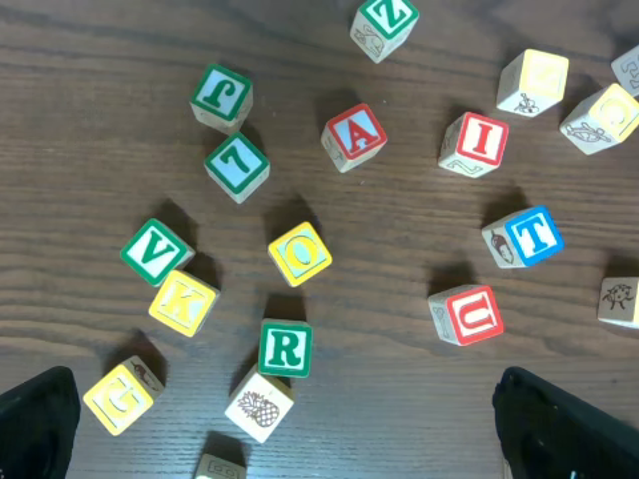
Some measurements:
Estimate how far the surface at [457, 391] lies from the surface at [447, 405] in the physical scene. Give it in millimeters. Tell me briefly.
11 millimeters or so.

what is distance of the surface at [447, 405] to the camera
Give it in millimeters. Tell me briefly.
Maybe 293 millimeters.

Who's farther from the camera here, the surface at [457, 391] or the surface at [509, 429]? Tell me briefly.
It would be the surface at [457, 391].

Tell me how far into the scene the surface at [409, 308] sits, measured from the camera. Give it in millimeters. Tell me briefly.
Roughly 295 millimeters from the viewpoint.

What is the distance between the camera and the surface at [595, 190]? Give it in millimeters. Tell me briefly.
322 millimeters or so.

At what distance from the camera does the surface at [582, 378] appear? Give it in millimeters. Tell me briefly.
Its depth is about 307 millimeters.

Estimate depth: the surface at [17, 296]. Give it in millimeters. Tell me briefly.
About 262 millimeters.

